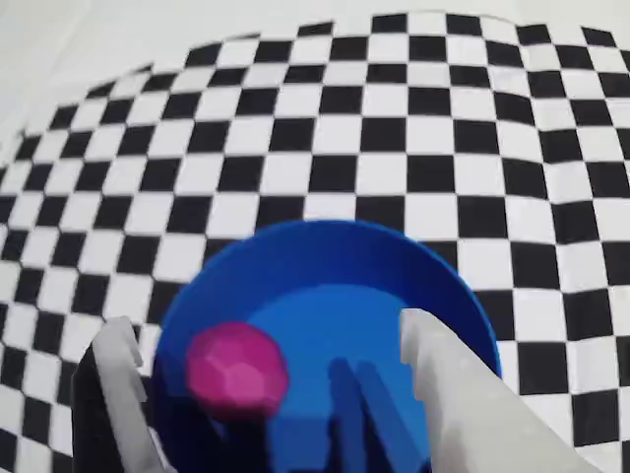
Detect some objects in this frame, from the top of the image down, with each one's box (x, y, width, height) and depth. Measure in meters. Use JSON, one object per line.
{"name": "black white checkered cloth", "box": [0, 13, 630, 460], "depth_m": 0.222}
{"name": "blue bowl", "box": [152, 221, 348, 252], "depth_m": 0.196}
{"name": "pink faceted ball", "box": [186, 322, 102, 99], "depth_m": 0.152}

